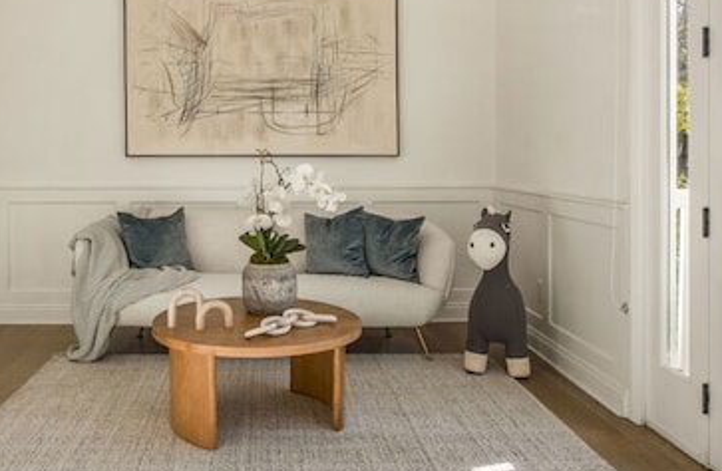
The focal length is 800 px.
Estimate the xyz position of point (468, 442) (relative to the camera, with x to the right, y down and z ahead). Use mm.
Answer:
(383, 751, 3066)

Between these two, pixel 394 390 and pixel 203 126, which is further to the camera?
pixel 203 126

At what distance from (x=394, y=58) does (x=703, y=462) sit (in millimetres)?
2947

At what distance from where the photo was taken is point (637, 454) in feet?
10.0

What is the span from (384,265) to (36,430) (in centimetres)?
200

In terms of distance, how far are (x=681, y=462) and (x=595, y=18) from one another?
1851mm

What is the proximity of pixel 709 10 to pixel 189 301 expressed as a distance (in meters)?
2.39

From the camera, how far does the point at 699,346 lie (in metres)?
2.98

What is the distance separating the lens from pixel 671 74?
3167 millimetres

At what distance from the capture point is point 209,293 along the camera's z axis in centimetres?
407

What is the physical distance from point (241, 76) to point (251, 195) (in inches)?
65.3

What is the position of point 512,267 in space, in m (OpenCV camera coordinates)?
(0.87, 0.18, 4.85)

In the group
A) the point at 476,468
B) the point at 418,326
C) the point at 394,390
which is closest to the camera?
the point at 476,468

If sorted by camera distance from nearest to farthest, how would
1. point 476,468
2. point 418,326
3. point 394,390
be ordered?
point 476,468 → point 394,390 → point 418,326

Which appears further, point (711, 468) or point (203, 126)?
point (203, 126)

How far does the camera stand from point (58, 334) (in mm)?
4606

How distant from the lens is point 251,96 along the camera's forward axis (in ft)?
16.2

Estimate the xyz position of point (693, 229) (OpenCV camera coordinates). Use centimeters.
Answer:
(117, -3, 299)

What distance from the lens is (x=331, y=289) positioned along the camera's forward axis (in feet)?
13.7

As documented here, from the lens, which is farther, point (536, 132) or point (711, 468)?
point (536, 132)

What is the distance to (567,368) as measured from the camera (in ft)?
13.3

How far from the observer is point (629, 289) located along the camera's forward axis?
3402mm

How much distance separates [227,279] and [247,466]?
1.59 m
